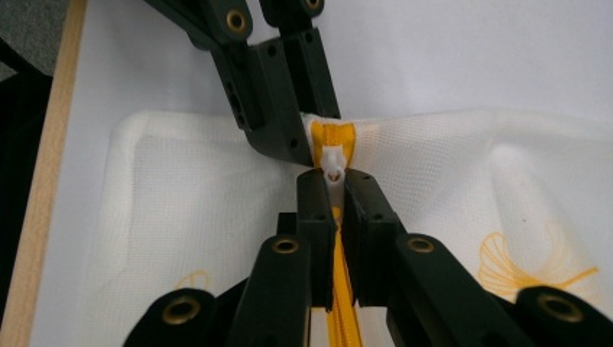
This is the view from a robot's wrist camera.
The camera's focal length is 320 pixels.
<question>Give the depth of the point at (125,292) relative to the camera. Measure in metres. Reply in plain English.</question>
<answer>The camera is separated from the point at (125,292) by 0.10 m.</answer>
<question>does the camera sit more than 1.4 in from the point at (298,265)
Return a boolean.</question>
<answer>true</answer>
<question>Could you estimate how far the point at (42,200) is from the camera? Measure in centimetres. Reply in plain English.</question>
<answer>The point at (42,200) appears at a camera distance of 10 cm.</answer>
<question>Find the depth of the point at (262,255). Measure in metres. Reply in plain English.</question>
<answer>In camera coordinates, the point at (262,255) has a depth of 0.06 m.</answer>
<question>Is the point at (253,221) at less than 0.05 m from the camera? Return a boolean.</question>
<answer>false</answer>
